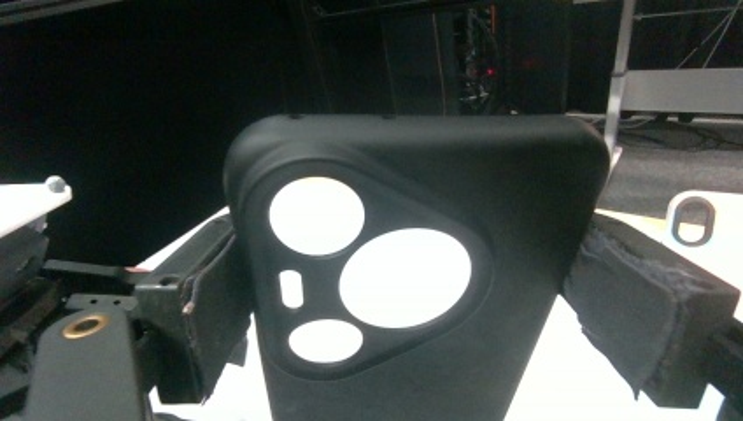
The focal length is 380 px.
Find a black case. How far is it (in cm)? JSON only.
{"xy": [493, 179], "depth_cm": 7.3}
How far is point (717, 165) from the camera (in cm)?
146.4
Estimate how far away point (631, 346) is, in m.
0.072
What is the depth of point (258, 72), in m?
1.354
